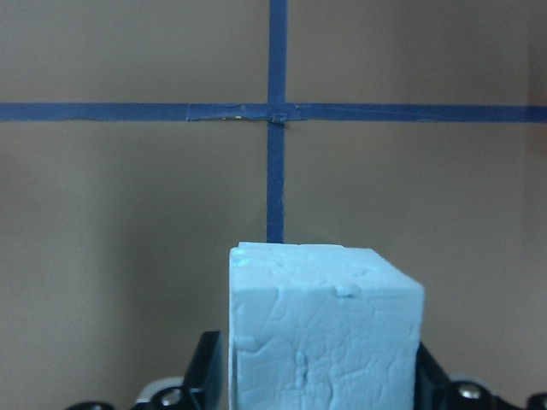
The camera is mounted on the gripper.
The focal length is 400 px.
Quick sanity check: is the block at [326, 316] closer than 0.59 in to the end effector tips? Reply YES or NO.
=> NO
